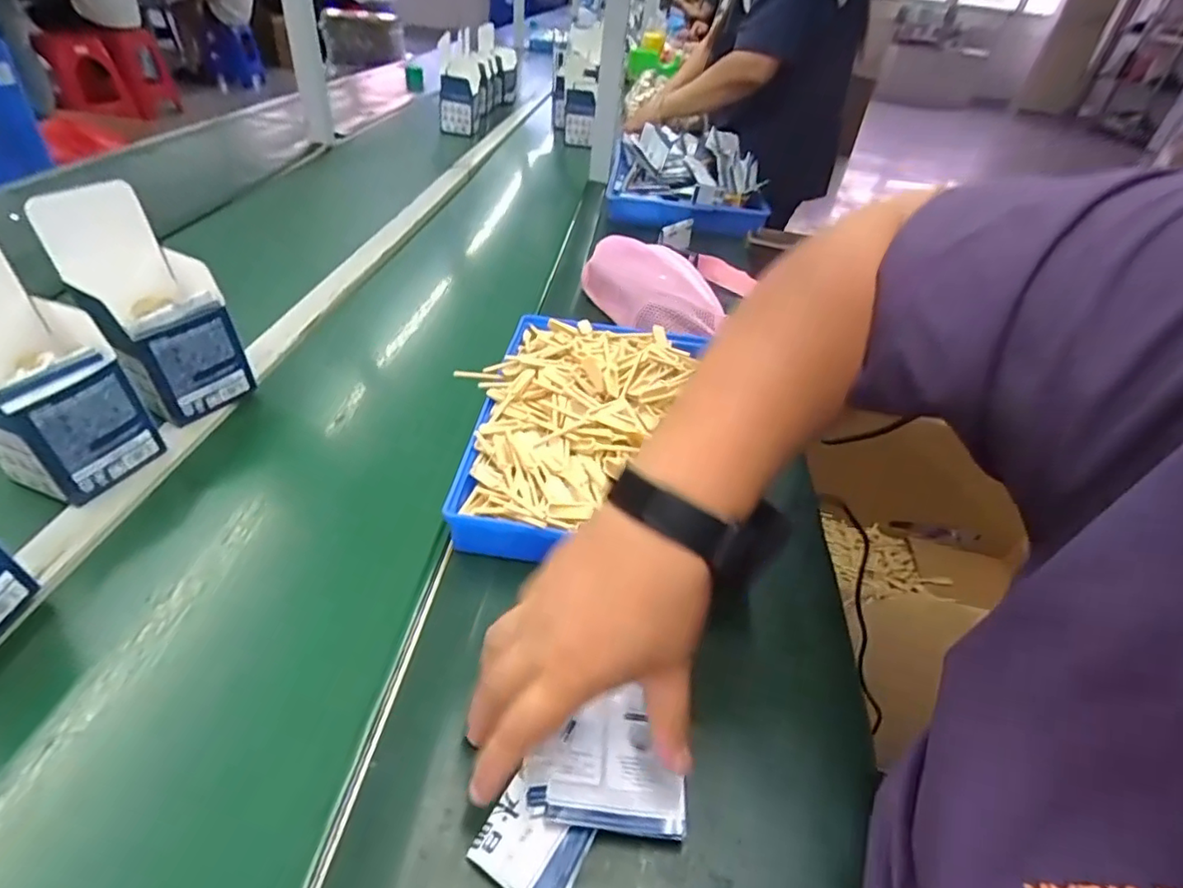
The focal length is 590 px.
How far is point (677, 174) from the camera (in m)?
1.02
